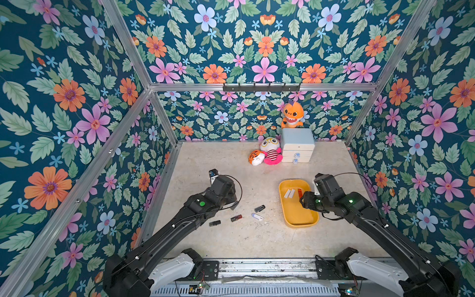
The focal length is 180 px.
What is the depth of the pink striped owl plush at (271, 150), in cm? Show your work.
Real size ≈ 18.3 cm
Edge pixels: (268, 136), (274, 165)
Size in the image = √((274 - 268)² + (165 - 136)²) = 30 px
Depth = focal length · real size / size in the image = 180 · 18.3 / 30 = 109.8 cm
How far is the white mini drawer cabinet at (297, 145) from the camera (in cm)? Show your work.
Real size ≈ 21.5 cm
Edge pixels: (297, 127), (297, 163)
Size in the image = 163 - 127 = 36 px
Depth = focal length · real size / size in the image = 180 · 21.5 / 36 = 107.5 cm
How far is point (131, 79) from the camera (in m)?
0.846
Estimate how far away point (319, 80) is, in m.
0.941
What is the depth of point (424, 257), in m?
0.413
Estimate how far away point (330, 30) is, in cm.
76.5
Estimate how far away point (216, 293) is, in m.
0.706
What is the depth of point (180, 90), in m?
0.988
